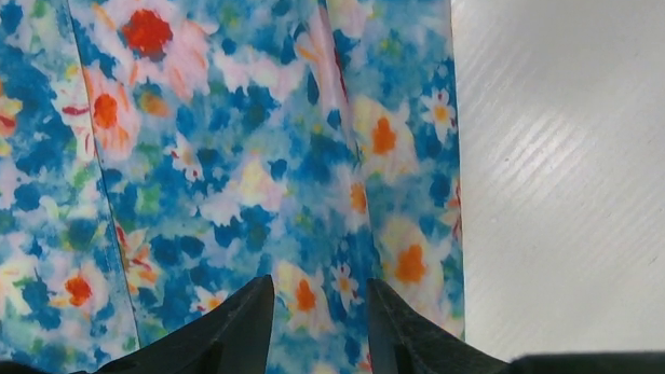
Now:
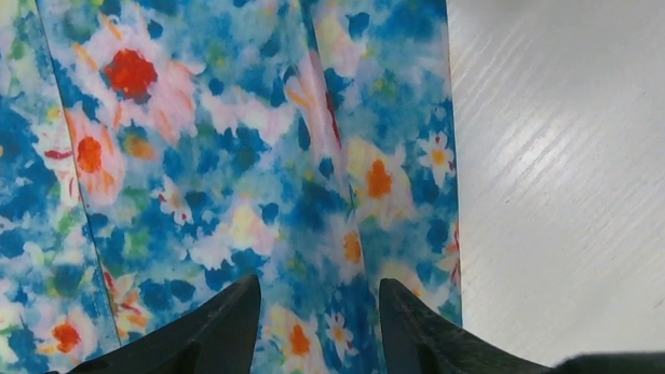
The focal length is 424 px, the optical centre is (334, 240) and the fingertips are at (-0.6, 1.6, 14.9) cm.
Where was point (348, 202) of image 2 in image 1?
[354, 154]
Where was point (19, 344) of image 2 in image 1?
[33, 296]
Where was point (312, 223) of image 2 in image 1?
[320, 176]
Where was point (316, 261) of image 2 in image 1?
[323, 213]
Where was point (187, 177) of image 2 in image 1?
[199, 134]
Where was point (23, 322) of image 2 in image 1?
[37, 275]
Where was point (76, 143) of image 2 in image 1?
[92, 100]
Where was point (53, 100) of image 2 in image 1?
[72, 58]
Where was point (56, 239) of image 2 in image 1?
[71, 194]
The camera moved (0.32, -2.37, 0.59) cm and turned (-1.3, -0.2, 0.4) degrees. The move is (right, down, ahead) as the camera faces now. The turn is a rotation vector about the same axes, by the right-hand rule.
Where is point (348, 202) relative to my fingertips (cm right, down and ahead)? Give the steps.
Same point in image 1: (354, 154)
Lens distortion: small
With the camera's turn undone = (354, 154) rotated by (1.3, 0.2, -0.4) degrees = (355, 144)
Disparity in y = 144 - 202 = -58 px
Pixels from centre = 144 - 240 = -96 px
Depth = (focal length × move down - pixels from centre × move ahead) / disparity = (424 × (-2.37) - (-96) × 0.59) / (-58) = (-1004.88 - (-56.64)) / (-58) = -948.24 / (-58) = 16.3 cm
Right of the camera = (x - centre x) × depth / focal length = (348 - 334) × 16.3 / 424 = 0.5 cm
Down from the camera = (y - centre y) × depth / focal length = (202 - 240) × 16.3 / 424 = -1.5 cm
From the fingertips = (right, down, depth) - fingertips = (0.5, -1.5, 16.3) - (-0.6, 1.6, 14.9) = (1.1, -3.1, 1.4) cm
Would the fingertips close on that exact spot? no
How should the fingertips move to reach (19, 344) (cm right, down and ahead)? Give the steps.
Same point in image 1: (33, 296)
Lens distortion: small
With the camera's turn undone = (33, 296) rotated by (1.3, 0.2, -0.4) degrees = (36, 288)
Disparity in y = 288 - 344 = -56 px
Pixels from centre = 288 - 240 = 48 px
Depth = (focal length × move down - pixels from centre × move ahead) / disparity = (424 × (-2.37) - 48 × 0.59) / (-56) = (-1004.88 - 28.32) / (-56) = -1033.2 / (-56) = 18.4 cm
Right of the camera ≈ -13.9 cm
Down from the camera ≈ 4.6 cm
From the fingertips = (right, down, depth) - fingertips = (-13.9, 4.6, 18.4) - (-0.6, 1.6, 14.9) = (-13.3, 3.0, 3.5) cm
Would the fingertips close on that exact spot? no
